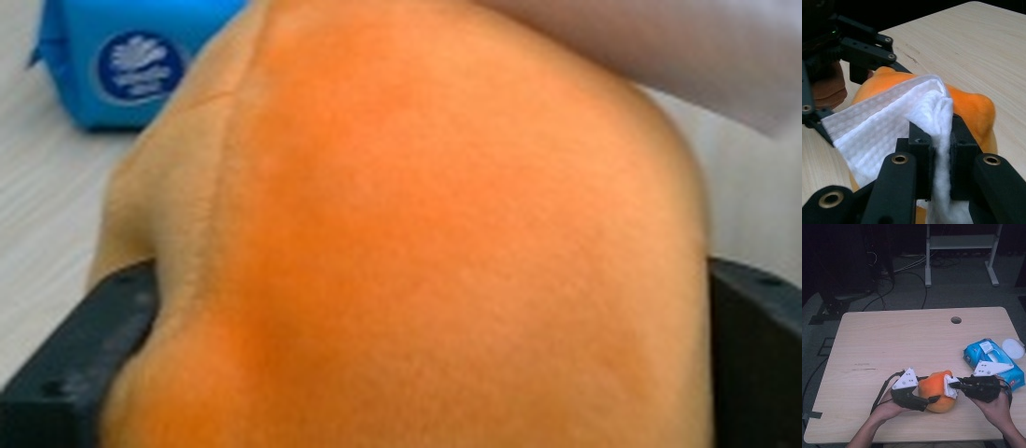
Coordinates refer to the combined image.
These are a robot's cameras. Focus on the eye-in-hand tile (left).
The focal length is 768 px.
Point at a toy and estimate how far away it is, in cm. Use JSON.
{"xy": [414, 343], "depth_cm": 6.9}
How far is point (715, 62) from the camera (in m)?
0.09
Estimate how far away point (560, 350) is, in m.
0.07
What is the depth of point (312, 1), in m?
0.09
